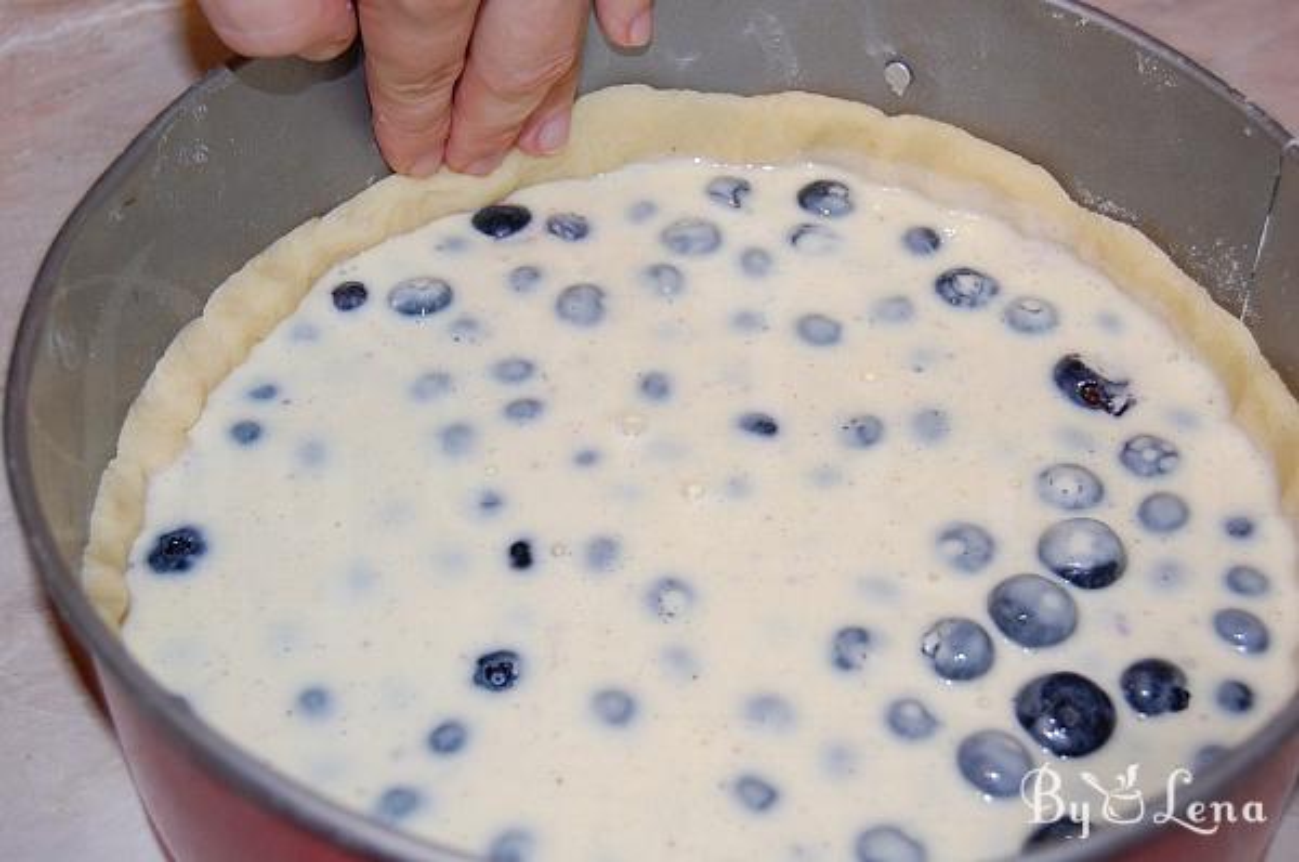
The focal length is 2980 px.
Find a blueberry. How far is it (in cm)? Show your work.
Pixel: (1066, 713)
Edge pixels: (1016, 696), (1113, 730)
Size in the image = √((1113 − 1016)² + (730 − 696)²) = 103 px
True size ≈ 1.7 cm
Depth = focal length × true size ÷ size in the image = 2980 × 1.7 ÷ 103 = 49.2 cm
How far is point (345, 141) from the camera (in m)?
0.568
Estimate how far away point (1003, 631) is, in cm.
50.4
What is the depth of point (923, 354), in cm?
55.3
